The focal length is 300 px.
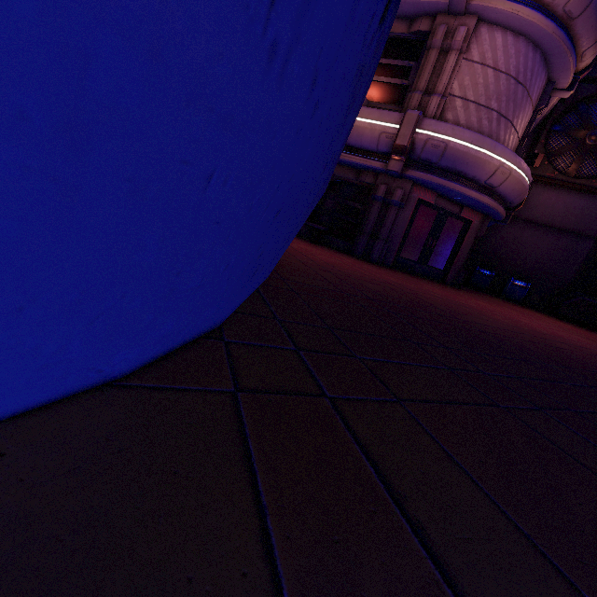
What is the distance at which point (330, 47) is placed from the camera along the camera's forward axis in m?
0.86

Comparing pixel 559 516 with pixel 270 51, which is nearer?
pixel 270 51

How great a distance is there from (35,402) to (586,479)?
2.27m

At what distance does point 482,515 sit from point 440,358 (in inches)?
64.1

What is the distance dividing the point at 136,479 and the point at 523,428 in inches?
79.3

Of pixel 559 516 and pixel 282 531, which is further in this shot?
pixel 559 516

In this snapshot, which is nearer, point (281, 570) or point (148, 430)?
point (281, 570)

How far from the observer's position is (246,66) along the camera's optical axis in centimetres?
61

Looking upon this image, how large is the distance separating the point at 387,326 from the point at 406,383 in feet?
3.87

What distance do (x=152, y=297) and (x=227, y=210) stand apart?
327mm

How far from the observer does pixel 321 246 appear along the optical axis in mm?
10328

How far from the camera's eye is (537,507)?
1135 millimetres

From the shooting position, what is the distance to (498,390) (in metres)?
2.23

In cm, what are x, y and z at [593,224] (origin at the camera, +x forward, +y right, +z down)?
(1441, 1425, -358)

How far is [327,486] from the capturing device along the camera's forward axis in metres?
0.93

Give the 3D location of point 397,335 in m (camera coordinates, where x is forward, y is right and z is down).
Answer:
(2.79, 0.93, 0.34)

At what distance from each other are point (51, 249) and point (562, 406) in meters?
3.22

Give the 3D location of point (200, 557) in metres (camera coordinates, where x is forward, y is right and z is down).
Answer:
(0.65, -0.21, 0.56)

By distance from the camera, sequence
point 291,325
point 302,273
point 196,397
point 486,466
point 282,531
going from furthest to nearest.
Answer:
point 302,273, point 291,325, point 486,466, point 196,397, point 282,531

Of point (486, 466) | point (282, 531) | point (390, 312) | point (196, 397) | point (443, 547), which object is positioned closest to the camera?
point (282, 531)

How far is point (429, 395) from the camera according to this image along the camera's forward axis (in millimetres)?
1767

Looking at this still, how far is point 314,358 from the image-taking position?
5.77 ft

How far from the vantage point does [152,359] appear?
4.00ft
